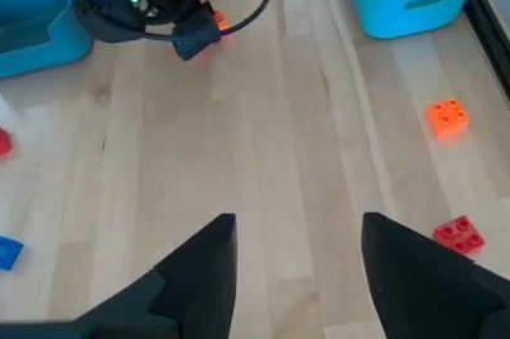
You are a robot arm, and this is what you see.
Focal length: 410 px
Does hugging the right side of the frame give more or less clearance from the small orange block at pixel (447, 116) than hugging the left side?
less
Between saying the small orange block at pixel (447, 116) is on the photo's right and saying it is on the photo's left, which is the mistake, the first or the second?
the second
